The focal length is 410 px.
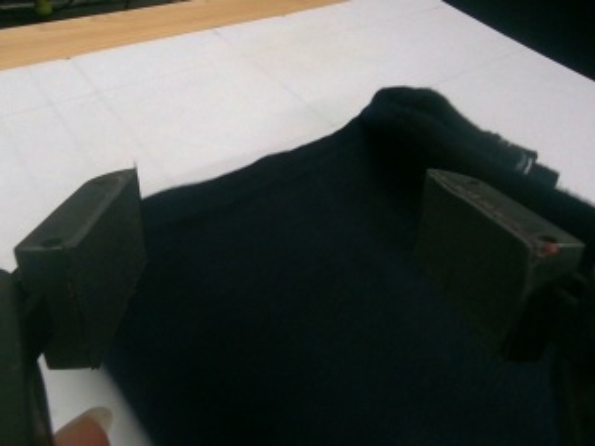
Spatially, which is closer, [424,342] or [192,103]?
[424,342]

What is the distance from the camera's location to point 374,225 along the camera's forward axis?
0.691 ft

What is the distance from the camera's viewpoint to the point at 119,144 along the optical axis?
0.228 metres

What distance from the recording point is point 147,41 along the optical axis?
33.4 centimetres

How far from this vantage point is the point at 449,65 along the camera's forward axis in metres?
0.376

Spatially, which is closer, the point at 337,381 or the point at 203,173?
the point at 337,381

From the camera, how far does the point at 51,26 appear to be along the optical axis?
32.8cm

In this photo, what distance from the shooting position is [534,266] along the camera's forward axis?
0.249ft

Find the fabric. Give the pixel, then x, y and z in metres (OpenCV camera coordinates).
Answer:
[285, 307], at (-0.006, 0.036, 0.173)

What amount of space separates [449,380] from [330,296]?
5.7 centimetres

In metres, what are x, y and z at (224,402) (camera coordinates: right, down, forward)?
(-0.027, 0.065, 0.144)

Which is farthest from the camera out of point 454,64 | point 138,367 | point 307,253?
point 454,64

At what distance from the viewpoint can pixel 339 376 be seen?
0.159 metres

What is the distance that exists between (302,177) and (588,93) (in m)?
0.319

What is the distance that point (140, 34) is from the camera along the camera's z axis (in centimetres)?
34.1

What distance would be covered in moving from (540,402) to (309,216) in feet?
0.407

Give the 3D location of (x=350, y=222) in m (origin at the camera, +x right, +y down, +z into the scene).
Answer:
(0.026, 0.000, 0.210)

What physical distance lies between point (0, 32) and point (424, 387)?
1.299 ft
